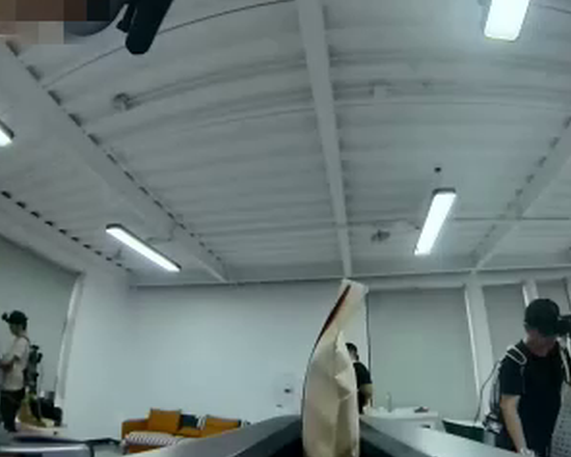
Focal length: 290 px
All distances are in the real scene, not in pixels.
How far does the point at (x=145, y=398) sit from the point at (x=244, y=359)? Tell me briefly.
Somewhere around 178 cm.
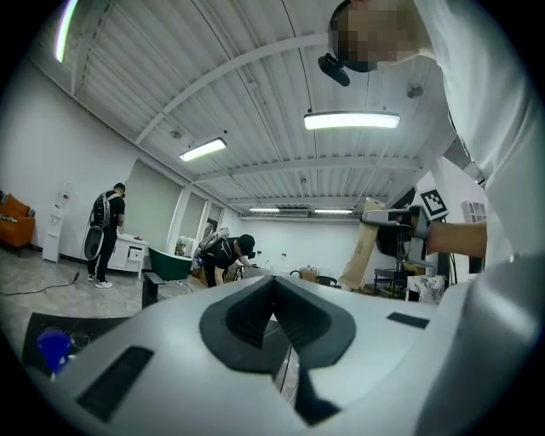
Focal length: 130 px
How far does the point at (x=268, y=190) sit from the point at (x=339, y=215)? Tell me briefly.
Somewhere around 283 cm.
